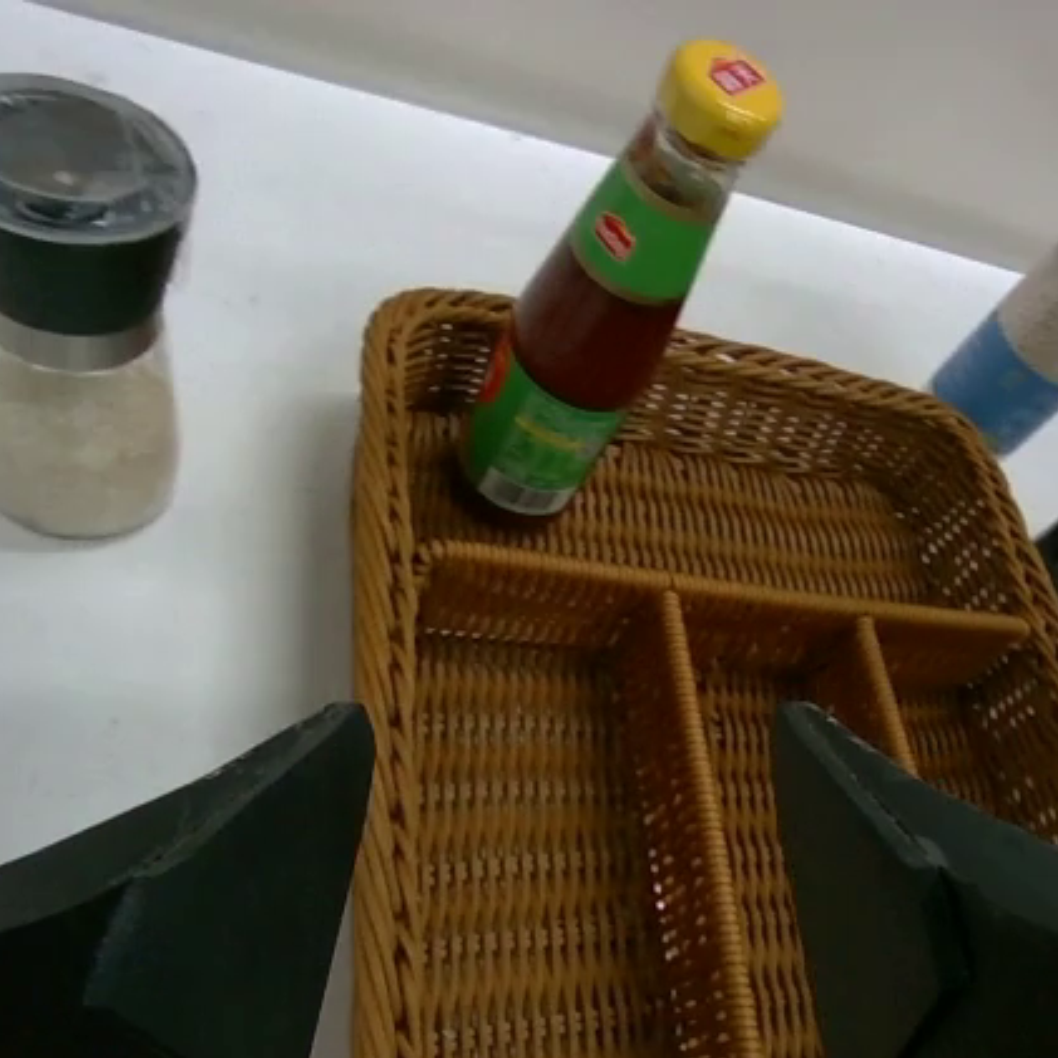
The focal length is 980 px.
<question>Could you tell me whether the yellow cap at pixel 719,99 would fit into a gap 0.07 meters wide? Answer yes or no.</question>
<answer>Yes.</answer>
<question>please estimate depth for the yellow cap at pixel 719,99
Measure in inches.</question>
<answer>Around 9.8 inches.</answer>
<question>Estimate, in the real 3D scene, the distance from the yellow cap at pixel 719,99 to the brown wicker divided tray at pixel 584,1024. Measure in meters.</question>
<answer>Around 0.268 meters.</answer>
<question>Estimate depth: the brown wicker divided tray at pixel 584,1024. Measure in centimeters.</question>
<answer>Around 30.6 centimeters.</answer>
